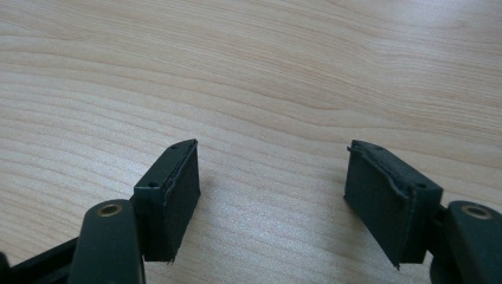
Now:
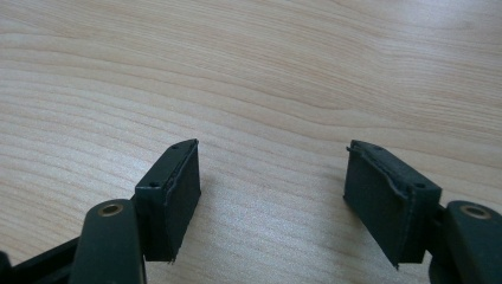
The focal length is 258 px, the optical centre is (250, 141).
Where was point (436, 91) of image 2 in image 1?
[431, 91]
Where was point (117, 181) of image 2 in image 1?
[112, 184]
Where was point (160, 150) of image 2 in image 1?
[155, 152]
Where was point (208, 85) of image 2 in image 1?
[203, 87]
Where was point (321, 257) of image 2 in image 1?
[316, 258]
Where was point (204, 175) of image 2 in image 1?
[200, 177]
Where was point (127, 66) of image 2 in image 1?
[121, 68]
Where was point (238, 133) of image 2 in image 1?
[233, 134]
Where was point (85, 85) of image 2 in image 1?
[79, 88]
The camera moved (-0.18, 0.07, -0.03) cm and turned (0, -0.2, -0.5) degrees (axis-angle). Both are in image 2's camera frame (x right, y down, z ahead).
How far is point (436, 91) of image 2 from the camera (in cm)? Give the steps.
Same point in image 1: (431, 91)
Lens distortion: small
Corrected for the turn = (431, 91) rotated by (0, 0.2, 0.5) degrees = (433, 92)
Disparity in x = 433 - 436 = -3 px, too small to triangulate
Estimated depth ≈ 13.3 cm
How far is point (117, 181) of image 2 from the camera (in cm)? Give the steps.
Same point in image 1: (112, 184)
Lens distortion: small
Corrected for the turn = (112, 184) rotated by (0, 0.2, 0.5) degrees = (113, 183)
Disparity in x = 113 - 117 = -4 px, too small to triangulate
Estimated depth ≈ 10.9 cm
